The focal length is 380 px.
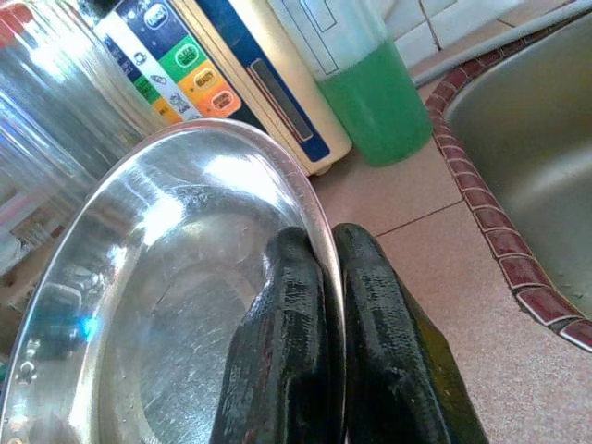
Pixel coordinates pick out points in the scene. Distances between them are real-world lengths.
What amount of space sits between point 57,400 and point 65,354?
20mm

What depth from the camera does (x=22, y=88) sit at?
188 millimetres

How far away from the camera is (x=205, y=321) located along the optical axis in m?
0.153

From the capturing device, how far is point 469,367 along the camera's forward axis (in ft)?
0.468

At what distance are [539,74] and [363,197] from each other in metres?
0.212

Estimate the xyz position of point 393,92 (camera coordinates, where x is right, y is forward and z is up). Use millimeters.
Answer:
(67, 264, 94)

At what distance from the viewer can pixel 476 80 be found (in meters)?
0.334

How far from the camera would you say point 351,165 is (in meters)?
0.329

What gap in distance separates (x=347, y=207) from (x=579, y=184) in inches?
9.65

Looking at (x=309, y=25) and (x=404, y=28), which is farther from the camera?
(x=404, y=28)

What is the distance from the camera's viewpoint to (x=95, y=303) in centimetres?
18.4

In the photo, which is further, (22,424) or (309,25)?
(309,25)

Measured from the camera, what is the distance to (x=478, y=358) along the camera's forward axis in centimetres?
14.3

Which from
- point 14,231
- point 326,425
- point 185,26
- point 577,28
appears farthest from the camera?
point 577,28

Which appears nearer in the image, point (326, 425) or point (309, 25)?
point (326, 425)

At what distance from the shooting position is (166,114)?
287mm

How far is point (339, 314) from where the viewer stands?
73 mm

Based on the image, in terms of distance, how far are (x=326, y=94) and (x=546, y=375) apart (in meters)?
0.216

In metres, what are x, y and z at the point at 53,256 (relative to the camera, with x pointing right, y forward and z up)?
(-0.117, 0.174, -0.016)

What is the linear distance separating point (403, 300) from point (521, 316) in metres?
0.106

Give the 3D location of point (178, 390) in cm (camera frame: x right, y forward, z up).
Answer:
(-4.9, 14.9, -6.8)

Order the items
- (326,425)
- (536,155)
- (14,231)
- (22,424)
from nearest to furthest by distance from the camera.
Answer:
1. (326,425)
2. (22,424)
3. (14,231)
4. (536,155)

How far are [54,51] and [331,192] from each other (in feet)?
0.687
